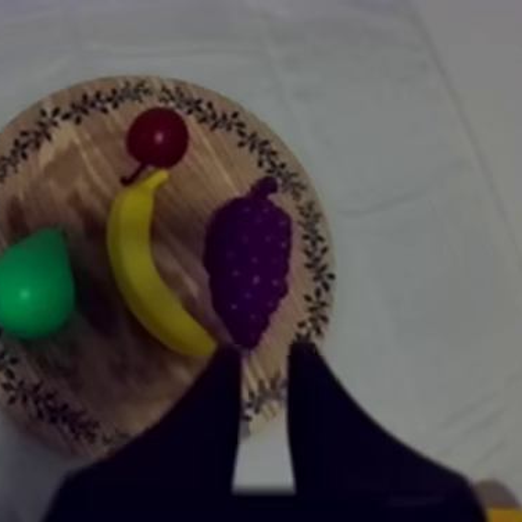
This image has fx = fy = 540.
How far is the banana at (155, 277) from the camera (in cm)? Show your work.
True size ≈ 12.2 cm
Edge pixels: (130, 187), (176, 350)
Size in pixels = √((176 − 130)² + (350 − 187)²) = 169 px
Distance from the camera = focal length × true size / size in pixels = 540 × 12.2 / 169 = 39.0 cm
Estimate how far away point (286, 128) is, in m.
0.461
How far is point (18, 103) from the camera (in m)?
0.374
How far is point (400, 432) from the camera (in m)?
0.461
